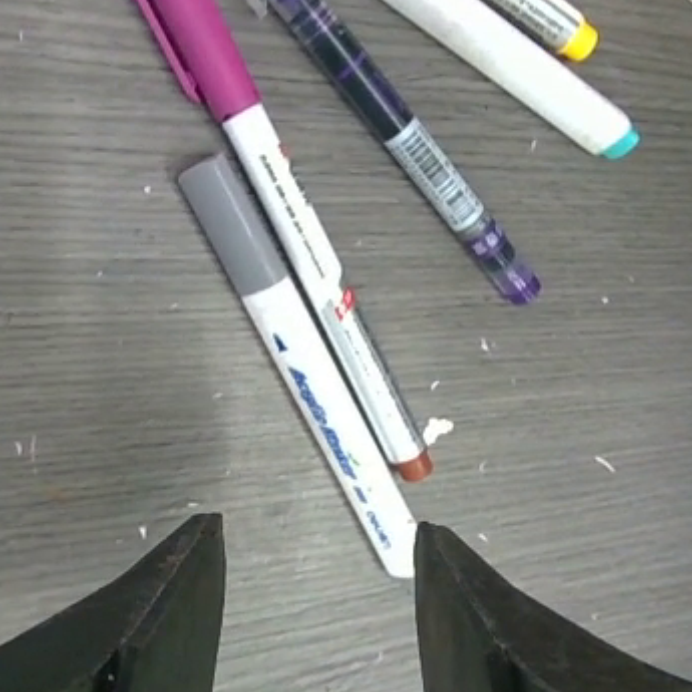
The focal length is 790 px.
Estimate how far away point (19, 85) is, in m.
0.159
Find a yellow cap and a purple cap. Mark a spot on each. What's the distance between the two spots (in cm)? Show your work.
Yellow cap: at (582, 41), depth ≈ 20.2 cm
Purple cap: at (191, 37), depth ≈ 16.2 cm
Gap in the image plane ≈ 9.6 cm
Depth gap = 20.2 - 16.2 = 4.0 cm
Straight-line distance = √(gap in the image plane² + depth gap²) = √(9.6² + 4.0²) = 10.4 cm
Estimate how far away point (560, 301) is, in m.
0.227
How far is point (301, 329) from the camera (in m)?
0.185
